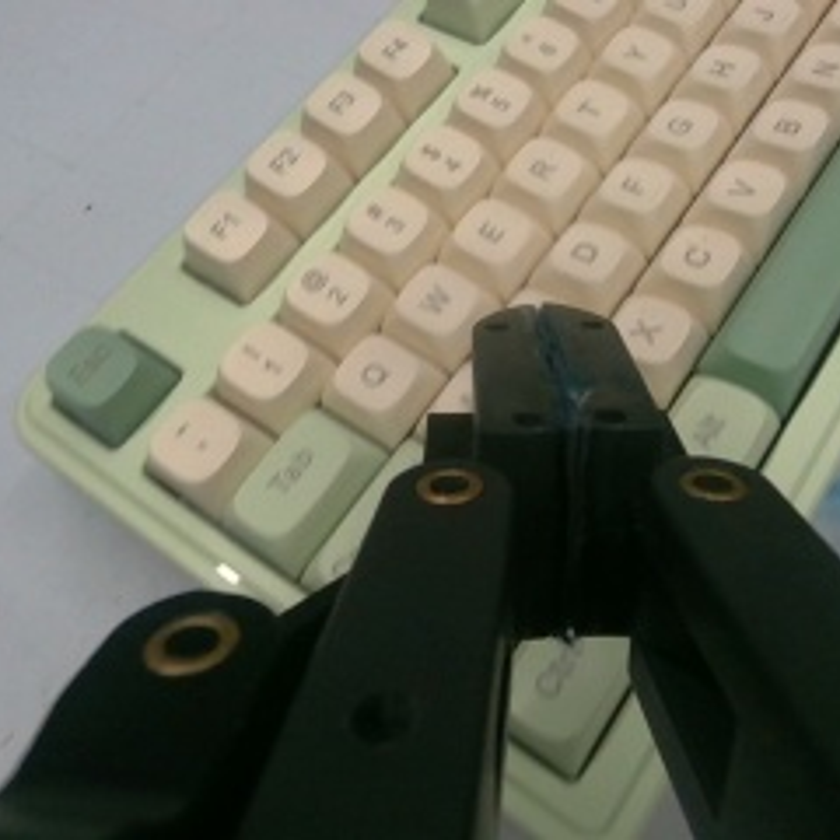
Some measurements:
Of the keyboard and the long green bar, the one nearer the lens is the long green bar.
